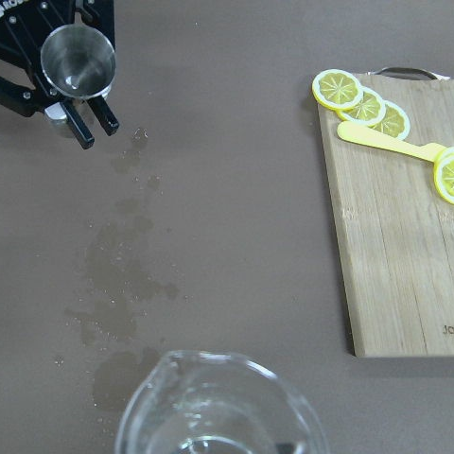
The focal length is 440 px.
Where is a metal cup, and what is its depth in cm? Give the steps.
Pixel: (77, 54)
Opposite edges: (78, 24), (78, 98)
Apparent span = 98 − 24 = 74 px
Real span ≈ 4.8 cm
Distance = focal length × real span ÷ apparent span = 440 × 4.8 ÷ 74 = 28.5 cm
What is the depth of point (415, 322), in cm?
42.4
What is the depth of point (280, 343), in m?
0.42
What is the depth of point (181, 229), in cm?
45.3
